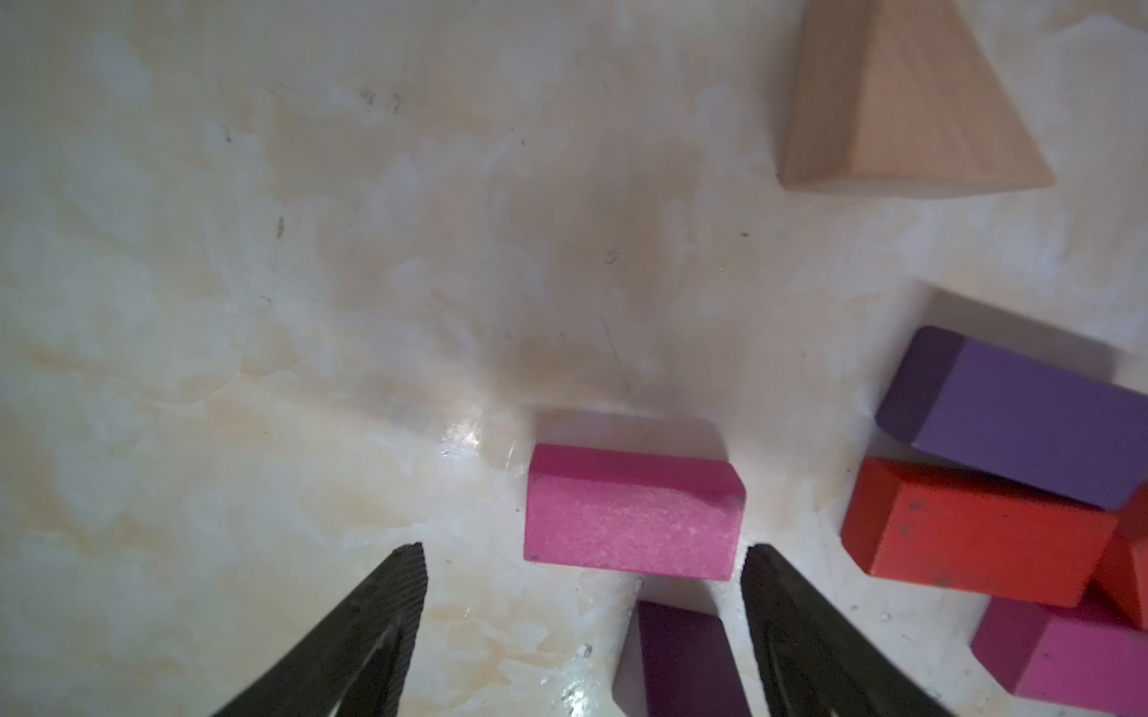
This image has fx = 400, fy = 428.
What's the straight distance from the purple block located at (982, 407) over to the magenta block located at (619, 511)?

Roughly 0.097 meters.

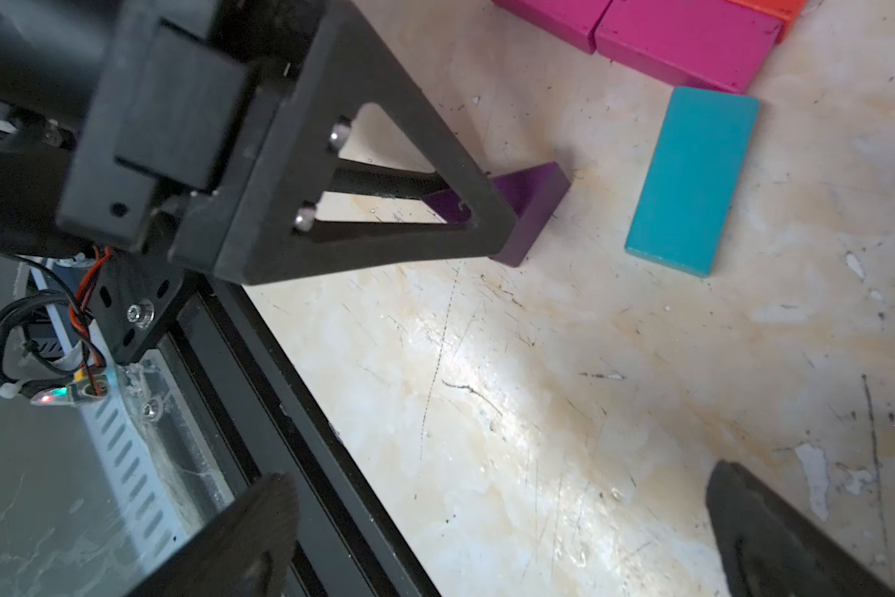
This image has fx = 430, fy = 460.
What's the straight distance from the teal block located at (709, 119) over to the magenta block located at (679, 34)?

Roughly 0.034 meters.

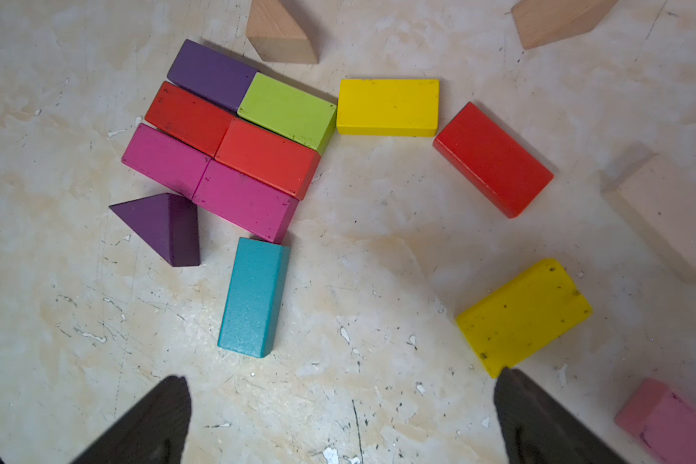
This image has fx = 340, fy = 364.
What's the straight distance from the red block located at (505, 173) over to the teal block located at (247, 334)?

Roughly 0.171 meters.

